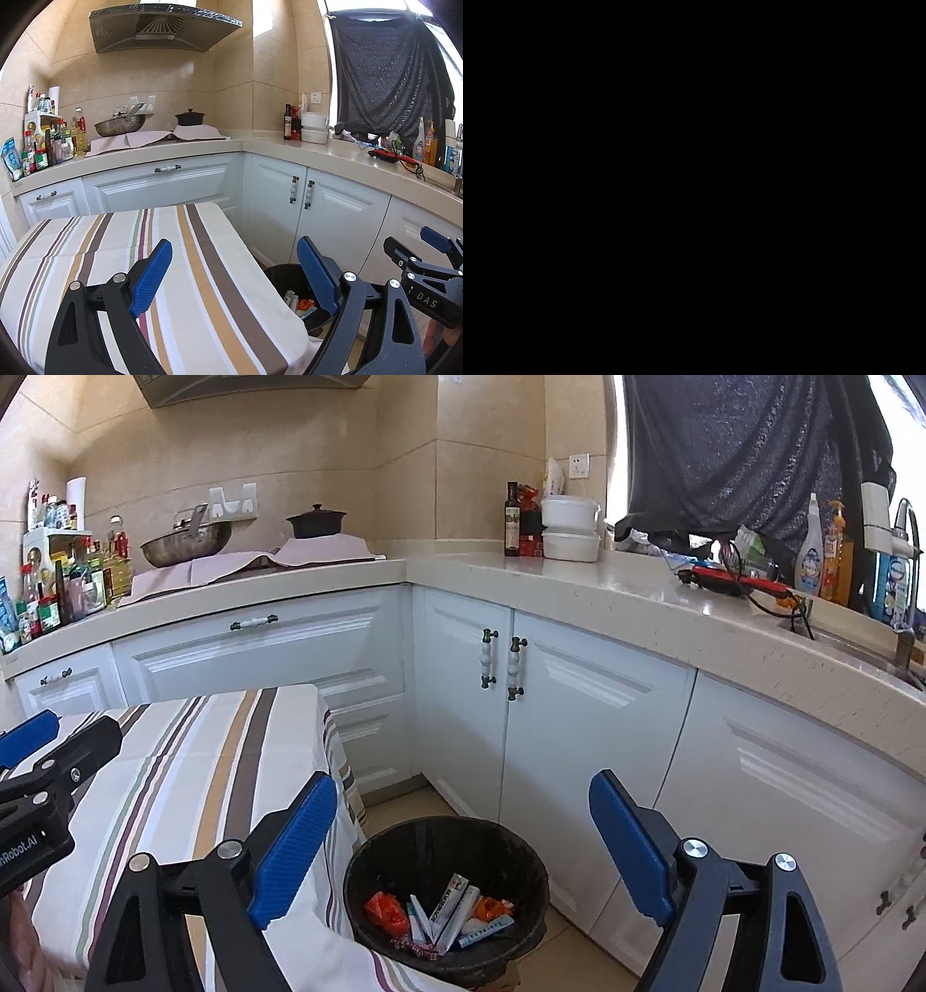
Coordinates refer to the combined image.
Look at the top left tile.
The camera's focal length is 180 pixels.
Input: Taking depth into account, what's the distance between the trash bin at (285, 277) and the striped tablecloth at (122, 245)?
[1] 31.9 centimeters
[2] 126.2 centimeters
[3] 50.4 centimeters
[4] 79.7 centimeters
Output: 3
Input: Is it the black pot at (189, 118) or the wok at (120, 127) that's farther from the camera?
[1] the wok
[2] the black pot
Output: 2
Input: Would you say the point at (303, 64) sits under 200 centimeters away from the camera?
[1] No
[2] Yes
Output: 2
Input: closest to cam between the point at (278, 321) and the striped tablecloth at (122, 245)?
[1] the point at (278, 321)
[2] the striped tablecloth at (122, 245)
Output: 1
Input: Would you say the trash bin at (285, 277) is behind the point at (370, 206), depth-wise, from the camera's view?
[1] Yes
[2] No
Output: 1
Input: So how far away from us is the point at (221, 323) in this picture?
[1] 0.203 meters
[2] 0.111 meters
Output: 1
